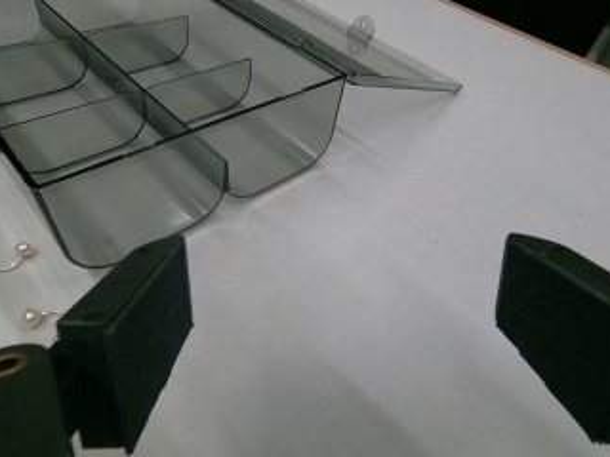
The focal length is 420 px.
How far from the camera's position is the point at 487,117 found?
0.25m

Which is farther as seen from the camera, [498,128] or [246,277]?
[498,128]

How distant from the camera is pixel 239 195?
0.17 meters

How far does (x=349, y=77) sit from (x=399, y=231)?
0.07 meters

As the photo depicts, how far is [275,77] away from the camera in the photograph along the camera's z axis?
0.665 ft

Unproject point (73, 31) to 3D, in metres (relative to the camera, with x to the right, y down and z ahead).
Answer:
(-0.117, -0.100, 0.209)

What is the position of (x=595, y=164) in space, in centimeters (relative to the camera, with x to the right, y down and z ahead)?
(16.6, -3.6, 23.3)

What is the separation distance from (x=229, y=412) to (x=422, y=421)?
5.8 centimetres

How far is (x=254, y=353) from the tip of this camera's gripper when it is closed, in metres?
0.05

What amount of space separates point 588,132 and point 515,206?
106mm

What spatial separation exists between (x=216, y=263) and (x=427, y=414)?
8.8 cm

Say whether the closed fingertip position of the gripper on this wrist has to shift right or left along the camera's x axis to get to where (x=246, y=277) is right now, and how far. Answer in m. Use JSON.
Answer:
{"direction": "left", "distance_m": 0.031}

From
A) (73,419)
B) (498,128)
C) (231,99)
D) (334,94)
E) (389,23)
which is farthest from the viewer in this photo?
(389,23)

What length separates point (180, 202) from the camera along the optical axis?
0.15 m

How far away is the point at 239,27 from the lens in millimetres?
207

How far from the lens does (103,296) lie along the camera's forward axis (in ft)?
0.23

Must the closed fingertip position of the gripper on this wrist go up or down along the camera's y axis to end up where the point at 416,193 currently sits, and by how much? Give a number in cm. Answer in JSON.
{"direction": "up", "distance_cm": 2.3}

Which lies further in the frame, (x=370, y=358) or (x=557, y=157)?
(x=557, y=157)

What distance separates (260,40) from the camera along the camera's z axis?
0.20 m

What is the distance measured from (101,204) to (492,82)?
0.27m

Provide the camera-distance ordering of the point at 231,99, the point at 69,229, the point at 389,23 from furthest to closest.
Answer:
the point at 389,23 → the point at 231,99 → the point at 69,229

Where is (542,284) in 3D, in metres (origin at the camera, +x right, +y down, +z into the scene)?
(0.043, 0.010, 0.074)

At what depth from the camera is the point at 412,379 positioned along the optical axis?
0.13 metres

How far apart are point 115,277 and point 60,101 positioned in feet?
0.57

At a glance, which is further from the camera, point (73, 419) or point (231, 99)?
point (231, 99)

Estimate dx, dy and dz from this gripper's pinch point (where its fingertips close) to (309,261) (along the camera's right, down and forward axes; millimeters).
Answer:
(-8, 6, 49)

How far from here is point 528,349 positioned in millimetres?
79
